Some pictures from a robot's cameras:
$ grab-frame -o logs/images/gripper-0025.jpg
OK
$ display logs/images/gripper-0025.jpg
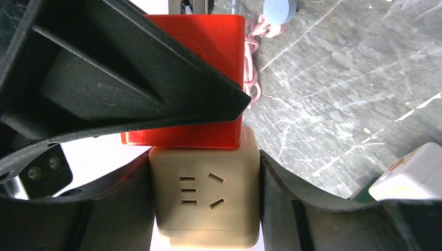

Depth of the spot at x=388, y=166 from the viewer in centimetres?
26.3 centimeters
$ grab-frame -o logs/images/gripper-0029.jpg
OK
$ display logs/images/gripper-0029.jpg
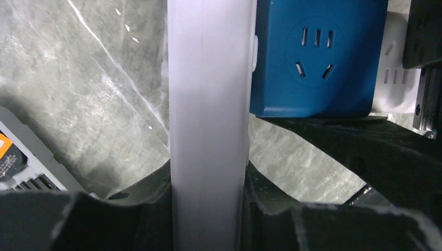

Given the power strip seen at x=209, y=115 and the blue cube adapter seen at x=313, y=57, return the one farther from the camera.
the blue cube adapter
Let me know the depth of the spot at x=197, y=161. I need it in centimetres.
8.4 centimeters
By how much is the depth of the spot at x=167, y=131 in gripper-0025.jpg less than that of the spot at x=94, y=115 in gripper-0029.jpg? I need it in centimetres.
6.4 centimeters
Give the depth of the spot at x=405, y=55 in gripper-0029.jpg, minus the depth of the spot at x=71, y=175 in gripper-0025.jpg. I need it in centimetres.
-6.6 centimeters
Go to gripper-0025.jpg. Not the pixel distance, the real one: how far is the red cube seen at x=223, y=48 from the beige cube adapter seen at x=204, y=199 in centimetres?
7.2 centimeters
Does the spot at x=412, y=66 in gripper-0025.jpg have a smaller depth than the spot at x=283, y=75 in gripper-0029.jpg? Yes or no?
no
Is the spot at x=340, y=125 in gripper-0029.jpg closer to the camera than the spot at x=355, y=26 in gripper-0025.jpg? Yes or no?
yes
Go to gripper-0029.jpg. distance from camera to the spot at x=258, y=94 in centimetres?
10.3 centimeters
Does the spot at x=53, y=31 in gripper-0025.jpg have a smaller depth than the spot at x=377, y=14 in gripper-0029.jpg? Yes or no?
yes
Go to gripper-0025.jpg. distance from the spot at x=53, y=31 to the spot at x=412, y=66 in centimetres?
25.5 centimeters
